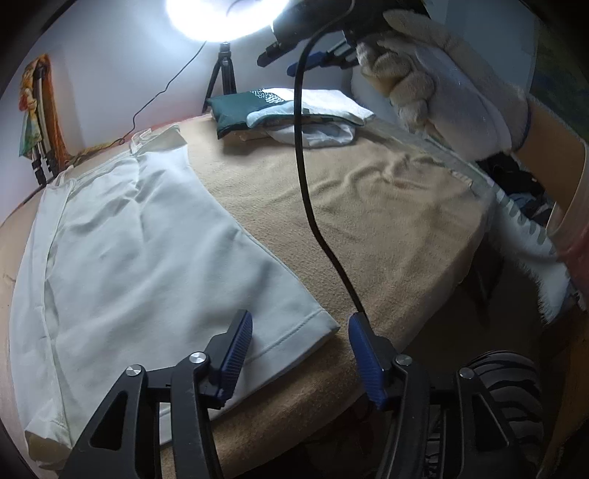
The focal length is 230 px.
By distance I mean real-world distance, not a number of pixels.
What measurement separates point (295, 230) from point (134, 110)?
0.554 metres

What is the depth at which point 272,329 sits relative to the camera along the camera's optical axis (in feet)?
0.430

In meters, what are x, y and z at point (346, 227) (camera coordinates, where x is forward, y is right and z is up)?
(0.202, 0.043, 0.023)

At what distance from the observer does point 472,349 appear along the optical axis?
0.474 meters

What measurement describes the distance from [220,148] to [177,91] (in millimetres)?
343

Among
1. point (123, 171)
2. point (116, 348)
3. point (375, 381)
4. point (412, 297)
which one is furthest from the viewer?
point (123, 171)

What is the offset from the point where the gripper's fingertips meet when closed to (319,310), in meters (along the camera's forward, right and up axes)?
(0.010, 0.013, -0.002)

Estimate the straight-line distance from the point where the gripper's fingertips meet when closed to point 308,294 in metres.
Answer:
0.021

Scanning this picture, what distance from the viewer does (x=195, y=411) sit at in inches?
1.95

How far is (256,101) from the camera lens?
0.346 meters

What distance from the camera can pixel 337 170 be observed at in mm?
272

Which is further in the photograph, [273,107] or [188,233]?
[273,107]

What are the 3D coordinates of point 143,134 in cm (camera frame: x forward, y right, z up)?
(35.3, -33.8, 25.9)

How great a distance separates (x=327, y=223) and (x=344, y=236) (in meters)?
0.020

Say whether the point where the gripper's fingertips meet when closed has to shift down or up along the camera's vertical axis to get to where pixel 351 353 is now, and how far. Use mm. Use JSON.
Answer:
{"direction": "down", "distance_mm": 28}

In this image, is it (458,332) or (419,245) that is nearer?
(419,245)

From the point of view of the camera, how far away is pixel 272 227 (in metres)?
0.191

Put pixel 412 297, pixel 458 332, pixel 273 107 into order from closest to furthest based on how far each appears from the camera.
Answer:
pixel 412 297, pixel 273 107, pixel 458 332

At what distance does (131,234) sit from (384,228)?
24.4 cm

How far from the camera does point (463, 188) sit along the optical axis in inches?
12.50

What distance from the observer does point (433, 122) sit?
130 mm

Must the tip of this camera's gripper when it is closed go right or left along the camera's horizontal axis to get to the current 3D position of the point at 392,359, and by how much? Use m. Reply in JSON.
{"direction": "right", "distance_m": 0.038}

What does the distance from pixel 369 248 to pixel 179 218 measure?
17.4 centimetres

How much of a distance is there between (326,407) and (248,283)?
0.096 meters

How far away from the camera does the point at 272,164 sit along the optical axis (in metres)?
0.266

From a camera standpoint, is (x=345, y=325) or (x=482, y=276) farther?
(x=482, y=276)

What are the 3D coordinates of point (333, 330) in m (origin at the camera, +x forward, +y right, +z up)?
(0.132, 0.021, -0.047)
